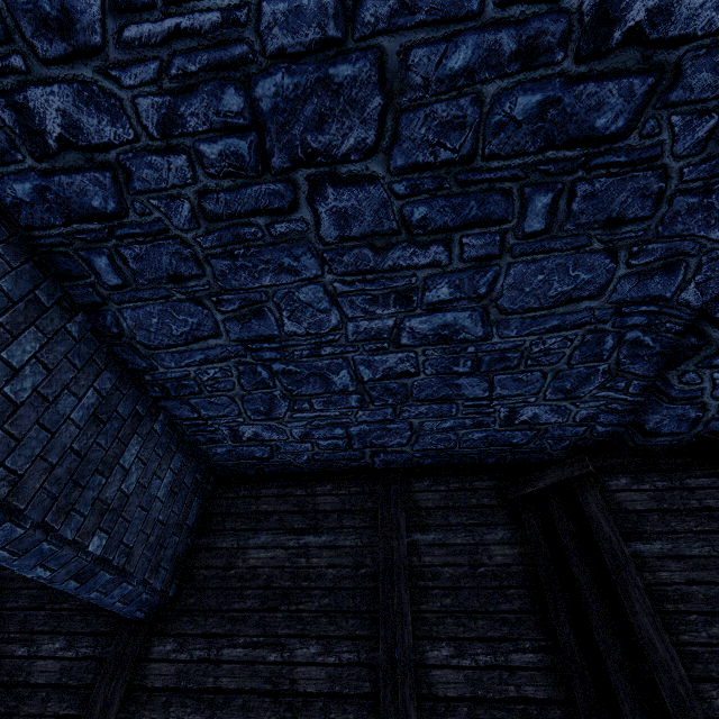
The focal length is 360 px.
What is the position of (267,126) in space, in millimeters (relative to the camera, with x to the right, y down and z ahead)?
(-586, -1492, 2301)

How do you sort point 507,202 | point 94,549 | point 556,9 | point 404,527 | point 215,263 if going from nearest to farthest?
point 556,9 → point 507,202 → point 215,263 → point 94,549 → point 404,527

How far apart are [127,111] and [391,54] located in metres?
1.67

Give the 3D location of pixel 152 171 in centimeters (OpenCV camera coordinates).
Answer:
(-145, -131, 251)

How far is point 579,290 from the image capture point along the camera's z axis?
3055 millimetres

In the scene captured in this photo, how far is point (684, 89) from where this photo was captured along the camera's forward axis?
2.10 metres

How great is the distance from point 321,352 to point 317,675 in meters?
3.28

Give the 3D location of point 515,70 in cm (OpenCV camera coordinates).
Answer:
(90, -166, 207)

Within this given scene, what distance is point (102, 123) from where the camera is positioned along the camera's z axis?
91.2 inches

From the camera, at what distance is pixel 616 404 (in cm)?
405

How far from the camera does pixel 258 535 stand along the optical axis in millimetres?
4746

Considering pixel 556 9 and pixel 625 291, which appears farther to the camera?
pixel 625 291

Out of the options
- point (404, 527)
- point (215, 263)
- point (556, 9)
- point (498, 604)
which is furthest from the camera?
point (404, 527)

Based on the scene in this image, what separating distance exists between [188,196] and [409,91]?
1667 mm

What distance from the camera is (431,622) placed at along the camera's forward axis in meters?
3.82

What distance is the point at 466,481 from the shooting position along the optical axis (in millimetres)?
4891

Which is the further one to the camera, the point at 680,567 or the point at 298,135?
the point at 680,567

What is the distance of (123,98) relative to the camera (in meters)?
2.22

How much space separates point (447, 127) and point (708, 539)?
15.0ft

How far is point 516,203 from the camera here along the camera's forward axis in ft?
8.46

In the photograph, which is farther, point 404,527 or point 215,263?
point 404,527

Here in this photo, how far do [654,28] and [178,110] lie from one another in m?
2.75

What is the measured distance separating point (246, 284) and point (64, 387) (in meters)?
1.83
